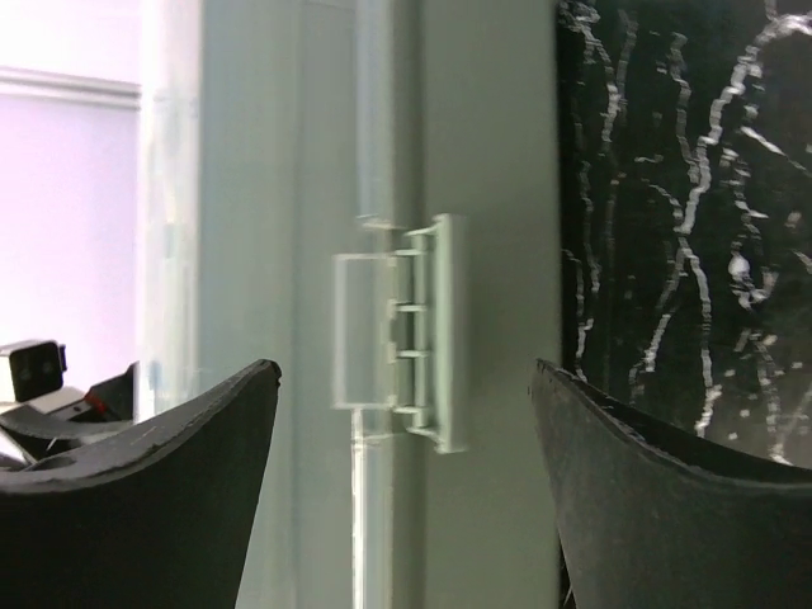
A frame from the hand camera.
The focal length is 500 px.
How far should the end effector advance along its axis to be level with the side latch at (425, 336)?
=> Counting only the direction the gripper points, the side latch at (425, 336) is ahead of the jaw tips by 4.9 cm.
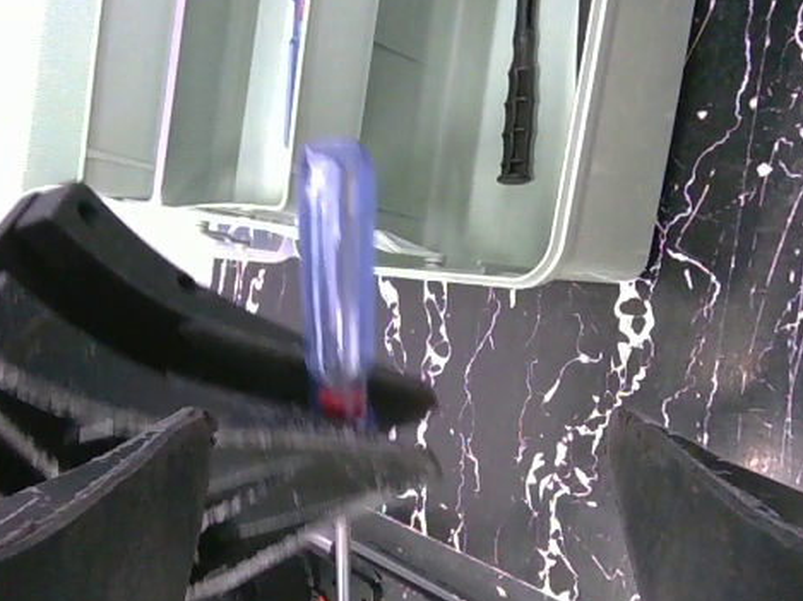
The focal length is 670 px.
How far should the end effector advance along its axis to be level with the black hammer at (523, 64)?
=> Counting only the direction the gripper points, the black hammer at (523, 64) is ahead of the jaw tips by 33.5 cm.
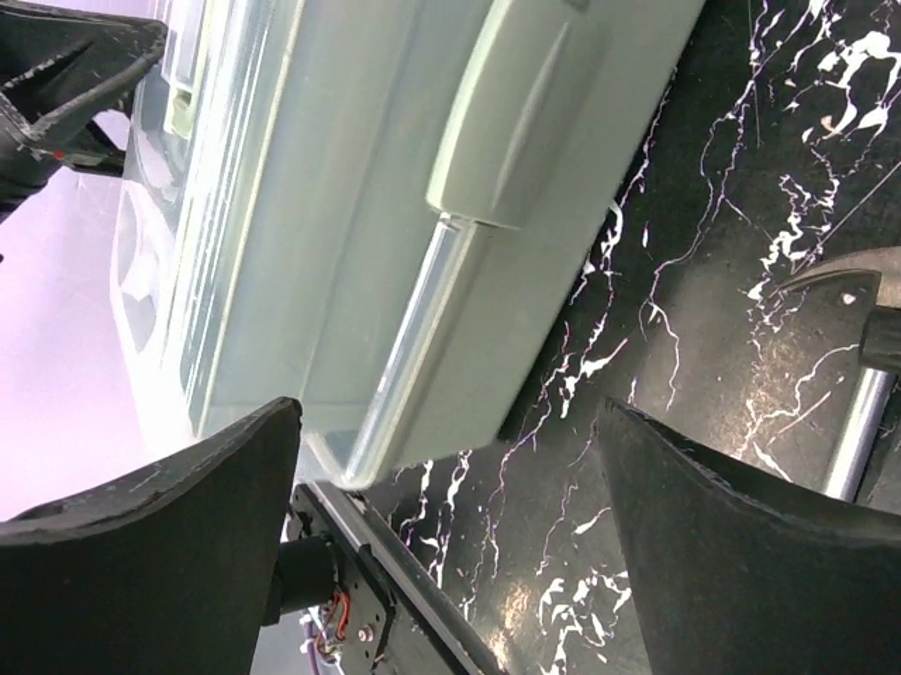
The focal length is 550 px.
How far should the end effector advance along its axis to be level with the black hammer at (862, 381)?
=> Counting only the direction the gripper points, the black hammer at (862, 381) is ahead of the jaw tips by 4.3 cm.
